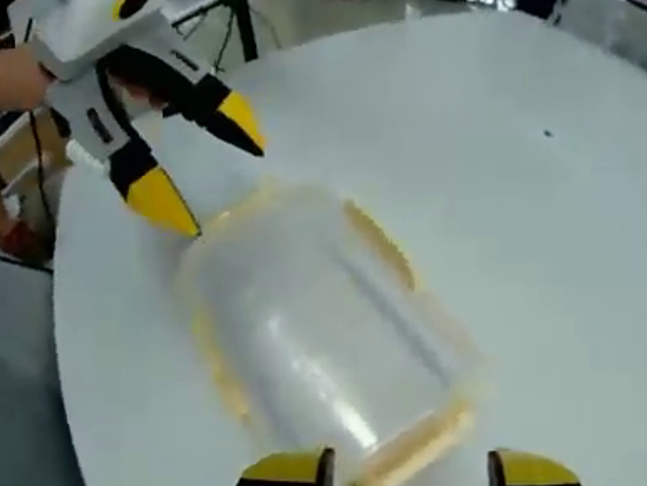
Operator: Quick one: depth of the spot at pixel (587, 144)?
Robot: The distance from the camera to the spot at pixel (587, 144) comes out to 333mm.
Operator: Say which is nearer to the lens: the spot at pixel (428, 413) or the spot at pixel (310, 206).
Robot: Between the spot at pixel (428, 413) and the spot at pixel (310, 206), the lens is nearest to the spot at pixel (428, 413).
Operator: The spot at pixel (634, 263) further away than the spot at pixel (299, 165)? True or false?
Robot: false
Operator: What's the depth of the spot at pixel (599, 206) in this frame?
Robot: Looking through the camera, the spot at pixel (599, 206) is about 269mm away.
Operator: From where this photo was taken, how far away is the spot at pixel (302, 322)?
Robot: From where the picture was taken, the spot at pixel (302, 322) is about 247mm away.
